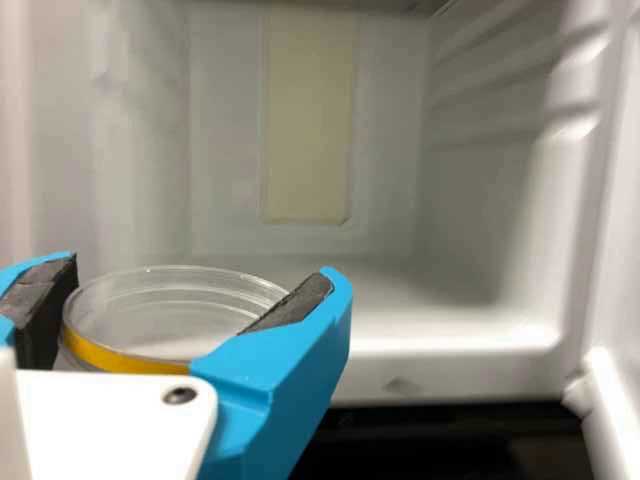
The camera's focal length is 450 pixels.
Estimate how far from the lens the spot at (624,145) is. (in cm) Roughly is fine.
24 centimeters.

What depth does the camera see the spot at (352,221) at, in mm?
495 millimeters.

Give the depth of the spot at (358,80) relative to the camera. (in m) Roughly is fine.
0.47 meters.

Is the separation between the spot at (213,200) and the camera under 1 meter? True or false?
True.

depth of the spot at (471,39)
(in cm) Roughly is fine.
38 centimeters.

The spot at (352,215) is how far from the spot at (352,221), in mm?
7 millimeters.

